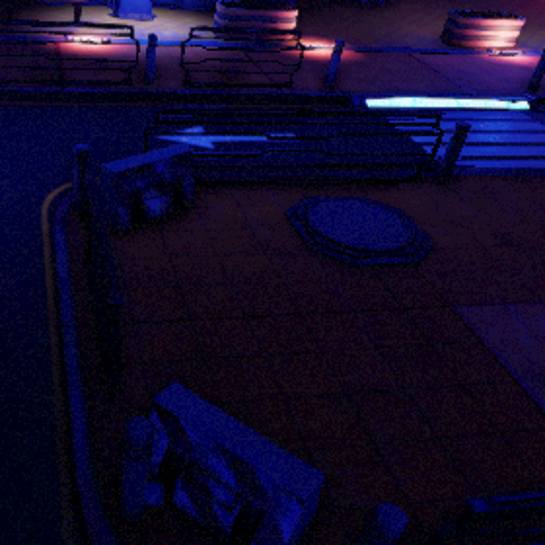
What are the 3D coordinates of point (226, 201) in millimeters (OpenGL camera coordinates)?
(-811, 1102, -10157)

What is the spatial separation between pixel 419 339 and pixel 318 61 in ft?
38.6

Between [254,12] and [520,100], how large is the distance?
7227 millimetres

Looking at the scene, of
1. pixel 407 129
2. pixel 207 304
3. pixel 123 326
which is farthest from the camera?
pixel 407 129

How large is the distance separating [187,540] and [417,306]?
4726mm

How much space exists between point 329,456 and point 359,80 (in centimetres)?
1260

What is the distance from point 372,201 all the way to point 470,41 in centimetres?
1238

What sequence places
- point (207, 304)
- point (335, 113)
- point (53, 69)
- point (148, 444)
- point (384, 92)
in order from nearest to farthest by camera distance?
point (148, 444) → point (207, 304) → point (335, 113) → point (53, 69) → point (384, 92)

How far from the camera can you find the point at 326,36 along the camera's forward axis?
798 inches

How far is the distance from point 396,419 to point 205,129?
827 cm

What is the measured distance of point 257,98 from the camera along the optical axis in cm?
1494

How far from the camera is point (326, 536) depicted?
5294 millimetres

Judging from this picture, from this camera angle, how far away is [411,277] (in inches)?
361

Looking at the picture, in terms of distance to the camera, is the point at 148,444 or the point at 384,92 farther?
the point at 384,92

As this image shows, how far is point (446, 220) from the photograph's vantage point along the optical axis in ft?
35.6

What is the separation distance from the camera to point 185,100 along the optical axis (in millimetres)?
14350

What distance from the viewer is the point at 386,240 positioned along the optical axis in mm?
9706

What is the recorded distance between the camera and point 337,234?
9.61m

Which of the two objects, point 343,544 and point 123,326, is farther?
point 123,326

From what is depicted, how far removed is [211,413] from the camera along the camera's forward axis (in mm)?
5008

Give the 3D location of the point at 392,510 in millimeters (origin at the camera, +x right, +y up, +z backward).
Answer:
(779, -1638, -4336)

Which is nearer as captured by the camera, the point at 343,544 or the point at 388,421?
the point at 343,544

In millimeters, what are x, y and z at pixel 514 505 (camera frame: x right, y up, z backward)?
(1565, -1574, -4411)
